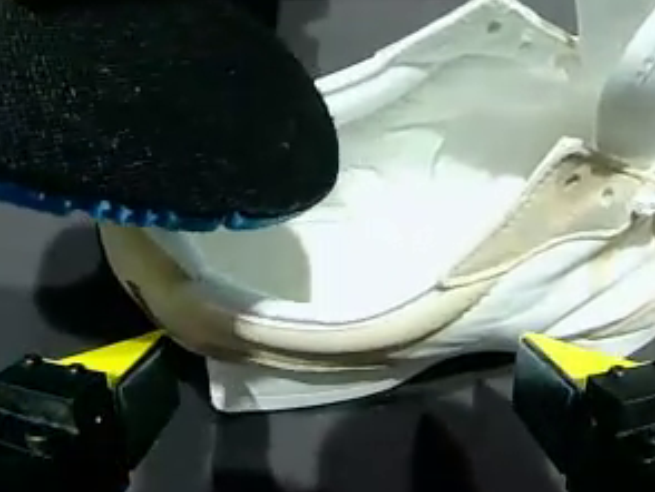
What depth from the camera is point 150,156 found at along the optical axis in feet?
0.215

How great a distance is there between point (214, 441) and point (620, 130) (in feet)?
0.579

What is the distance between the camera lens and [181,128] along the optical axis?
74mm

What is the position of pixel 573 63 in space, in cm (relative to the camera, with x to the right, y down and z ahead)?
(7.9, -5.7, 12.8)

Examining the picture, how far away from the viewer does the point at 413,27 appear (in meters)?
0.284

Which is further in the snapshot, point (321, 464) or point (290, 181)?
point (321, 464)

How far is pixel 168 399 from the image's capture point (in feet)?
0.352

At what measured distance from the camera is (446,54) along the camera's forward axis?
13.2cm

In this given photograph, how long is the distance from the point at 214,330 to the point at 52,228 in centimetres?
16.4

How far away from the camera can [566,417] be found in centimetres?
8.2

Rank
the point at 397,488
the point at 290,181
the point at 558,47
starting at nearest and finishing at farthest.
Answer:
1. the point at 290,181
2. the point at 558,47
3. the point at 397,488

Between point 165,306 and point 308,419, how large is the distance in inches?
3.50

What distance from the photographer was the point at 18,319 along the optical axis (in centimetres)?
20.1

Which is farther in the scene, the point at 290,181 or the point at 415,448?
the point at 415,448

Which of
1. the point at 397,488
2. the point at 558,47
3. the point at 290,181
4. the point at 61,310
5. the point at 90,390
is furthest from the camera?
the point at 61,310

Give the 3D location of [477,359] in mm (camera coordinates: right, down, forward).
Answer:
(61, 49, 186)

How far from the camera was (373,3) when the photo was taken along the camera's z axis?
30.0 cm

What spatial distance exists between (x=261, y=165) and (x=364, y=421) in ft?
0.425

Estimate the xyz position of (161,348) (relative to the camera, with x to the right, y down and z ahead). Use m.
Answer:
(-0.041, 0.026, 0.110)

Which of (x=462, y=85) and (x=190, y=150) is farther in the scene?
(x=462, y=85)

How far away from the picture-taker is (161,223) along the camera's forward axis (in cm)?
6.5

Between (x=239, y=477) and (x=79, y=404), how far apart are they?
125 millimetres

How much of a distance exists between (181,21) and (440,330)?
9.5 centimetres
